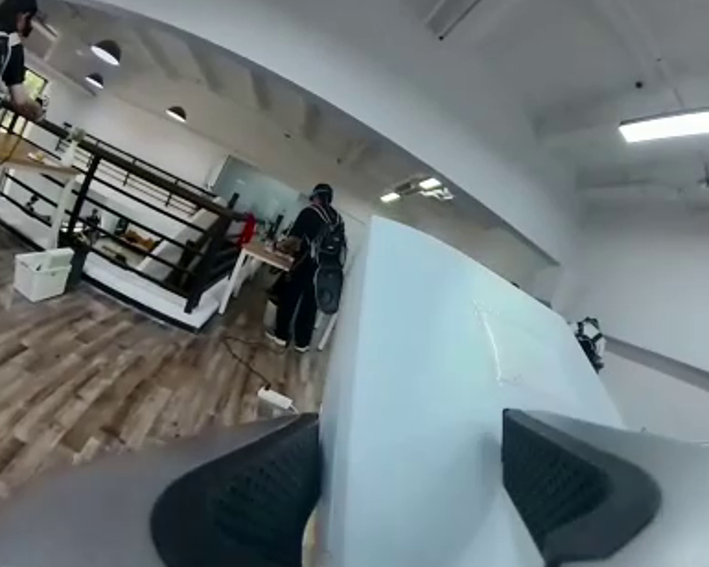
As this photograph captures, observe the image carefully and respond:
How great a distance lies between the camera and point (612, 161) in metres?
2.19

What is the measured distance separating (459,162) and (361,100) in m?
1.10

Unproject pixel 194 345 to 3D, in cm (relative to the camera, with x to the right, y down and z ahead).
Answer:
(-122.4, 45.7, 203.6)

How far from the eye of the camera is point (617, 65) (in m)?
1.31

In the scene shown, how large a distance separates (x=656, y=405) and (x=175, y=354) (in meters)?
4.12

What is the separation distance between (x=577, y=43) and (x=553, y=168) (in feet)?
5.23

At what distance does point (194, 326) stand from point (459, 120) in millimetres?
3035

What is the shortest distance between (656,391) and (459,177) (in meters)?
2.98

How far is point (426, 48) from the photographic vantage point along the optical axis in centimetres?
217.9

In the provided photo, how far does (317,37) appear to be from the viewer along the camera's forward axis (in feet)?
6.58

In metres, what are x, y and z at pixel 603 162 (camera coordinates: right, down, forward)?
(2.872, -1.489, 2.305)

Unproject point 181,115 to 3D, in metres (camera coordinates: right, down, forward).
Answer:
(-4.218, -3.839, 5.693)

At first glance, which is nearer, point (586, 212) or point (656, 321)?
point (656, 321)

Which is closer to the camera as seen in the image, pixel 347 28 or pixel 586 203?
pixel 347 28

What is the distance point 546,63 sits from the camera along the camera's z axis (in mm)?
1821

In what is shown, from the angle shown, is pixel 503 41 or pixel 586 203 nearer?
pixel 503 41

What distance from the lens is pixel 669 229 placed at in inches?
71.84

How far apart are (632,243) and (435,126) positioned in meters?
2.70

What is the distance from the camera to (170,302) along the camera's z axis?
89.69 inches

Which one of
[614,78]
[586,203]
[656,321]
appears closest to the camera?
[614,78]

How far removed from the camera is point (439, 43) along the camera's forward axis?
217.8cm

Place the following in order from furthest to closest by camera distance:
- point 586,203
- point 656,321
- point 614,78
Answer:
point 586,203 > point 656,321 > point 614,78

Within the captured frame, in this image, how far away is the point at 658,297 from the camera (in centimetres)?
181.3
